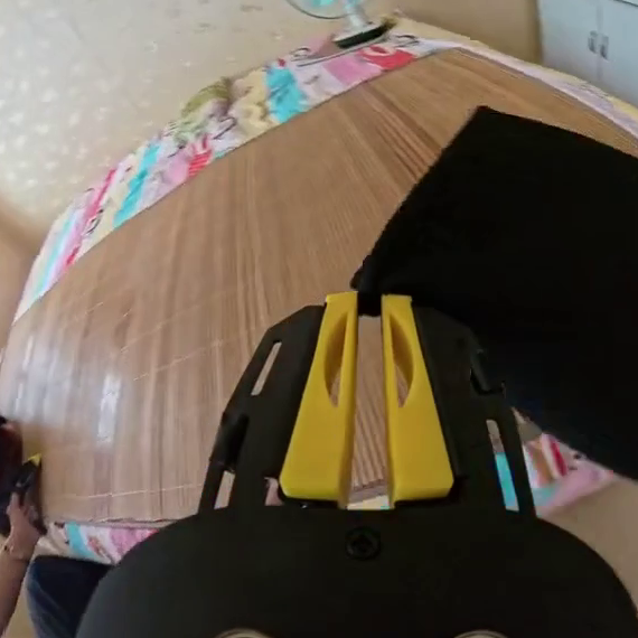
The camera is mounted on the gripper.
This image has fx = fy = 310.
Of point (132, 225) and point (485, 80), the one with the larger depth is point (132, 225).
Of point (360, 116) and point (99, 411), the one with the larger depth is point (360, 116).
Of point (103, 336) and point (358, 156), the one with the larger depth is point (103, 336).
